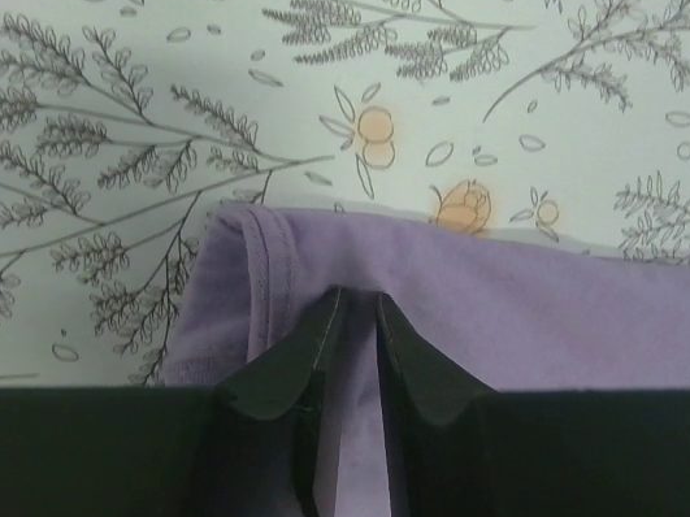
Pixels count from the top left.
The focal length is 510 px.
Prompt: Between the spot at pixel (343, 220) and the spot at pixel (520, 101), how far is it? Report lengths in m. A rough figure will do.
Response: 0.07 meters

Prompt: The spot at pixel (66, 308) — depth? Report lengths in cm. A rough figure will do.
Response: 14 centimeters

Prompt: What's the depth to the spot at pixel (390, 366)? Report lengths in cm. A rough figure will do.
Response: 10 centimeters

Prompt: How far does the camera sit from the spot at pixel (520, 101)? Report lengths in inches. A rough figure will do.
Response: 6 inches

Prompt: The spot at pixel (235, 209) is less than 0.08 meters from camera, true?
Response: no

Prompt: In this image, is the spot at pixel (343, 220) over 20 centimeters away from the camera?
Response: no

